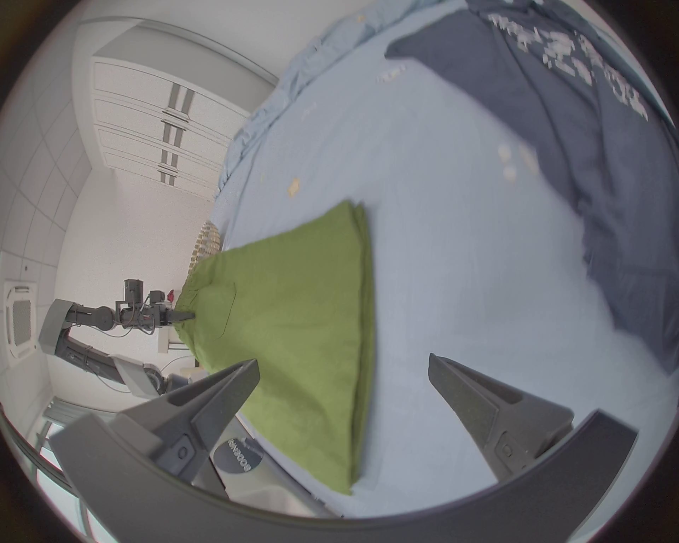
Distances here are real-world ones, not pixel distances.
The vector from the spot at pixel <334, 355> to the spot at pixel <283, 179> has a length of 12.7 inches.
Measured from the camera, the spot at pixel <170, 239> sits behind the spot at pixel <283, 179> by 67.6 inches.
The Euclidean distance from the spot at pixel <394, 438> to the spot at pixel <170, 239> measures 124.8 inches.
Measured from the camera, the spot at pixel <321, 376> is 6.1 inches away.
